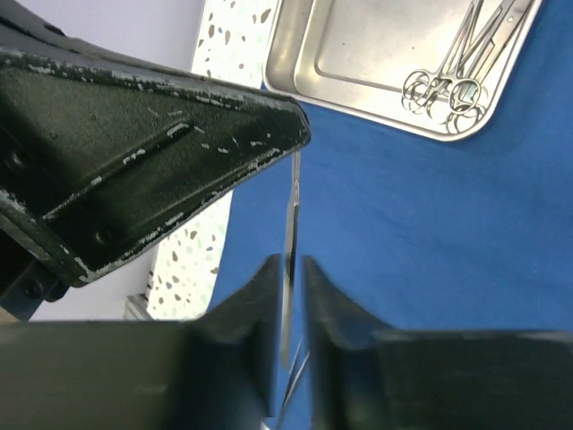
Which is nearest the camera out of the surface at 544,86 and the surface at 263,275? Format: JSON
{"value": "surface at 263,275"}
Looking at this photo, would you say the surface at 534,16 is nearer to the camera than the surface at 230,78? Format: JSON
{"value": true}
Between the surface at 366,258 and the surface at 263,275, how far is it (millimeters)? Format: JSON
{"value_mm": 252}
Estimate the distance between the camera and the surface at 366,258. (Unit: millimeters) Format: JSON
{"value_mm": 352}
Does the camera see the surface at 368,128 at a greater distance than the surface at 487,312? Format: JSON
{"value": true}
